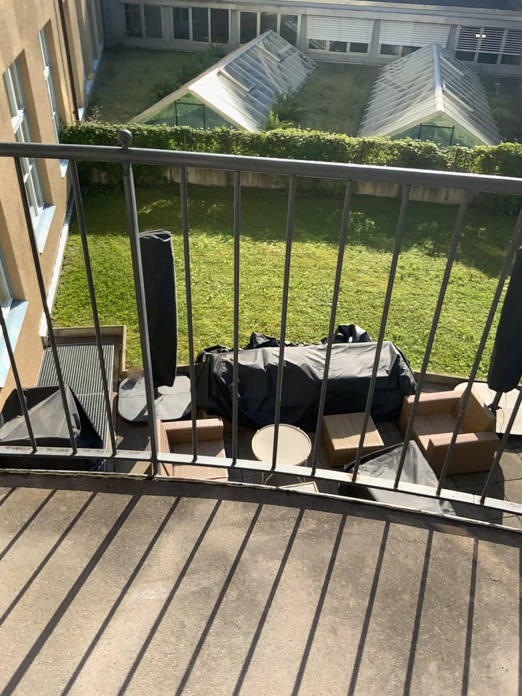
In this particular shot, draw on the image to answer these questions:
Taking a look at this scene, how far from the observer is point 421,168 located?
1.29m

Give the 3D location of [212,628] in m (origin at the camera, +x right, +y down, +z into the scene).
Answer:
(-0.13, 0.71, 1.47)

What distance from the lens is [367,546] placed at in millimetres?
1675

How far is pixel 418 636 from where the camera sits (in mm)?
1470

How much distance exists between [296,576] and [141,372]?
28.0 inches

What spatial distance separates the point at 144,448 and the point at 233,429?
0.30 meters

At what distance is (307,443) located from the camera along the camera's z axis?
72.1 inches

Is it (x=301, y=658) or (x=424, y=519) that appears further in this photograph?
(x=424, y=519)

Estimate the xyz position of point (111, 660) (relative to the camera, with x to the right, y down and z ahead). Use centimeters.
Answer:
(-36, 75, 139)

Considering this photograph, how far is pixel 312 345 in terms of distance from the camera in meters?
1.67

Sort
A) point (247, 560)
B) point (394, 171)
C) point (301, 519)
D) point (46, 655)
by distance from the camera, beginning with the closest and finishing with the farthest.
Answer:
point (394, 171) < point (46, 655) < point (247, 560) < point (301, 519)

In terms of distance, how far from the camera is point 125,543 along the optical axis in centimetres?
165

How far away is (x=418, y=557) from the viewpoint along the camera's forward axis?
1.65 meters

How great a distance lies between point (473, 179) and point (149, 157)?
73 centimetres

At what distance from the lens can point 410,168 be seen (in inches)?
50.6

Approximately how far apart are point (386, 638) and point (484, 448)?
586mm

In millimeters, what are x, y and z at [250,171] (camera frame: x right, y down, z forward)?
(-27, -399, 1330)

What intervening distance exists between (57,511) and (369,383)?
0.99 m

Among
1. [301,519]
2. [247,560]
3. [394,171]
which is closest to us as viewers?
[394,171]

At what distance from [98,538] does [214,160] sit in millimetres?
1088

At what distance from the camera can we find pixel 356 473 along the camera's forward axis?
6.08ft

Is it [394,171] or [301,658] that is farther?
[301,658]

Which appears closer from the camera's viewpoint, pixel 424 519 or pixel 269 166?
pixel 269 166
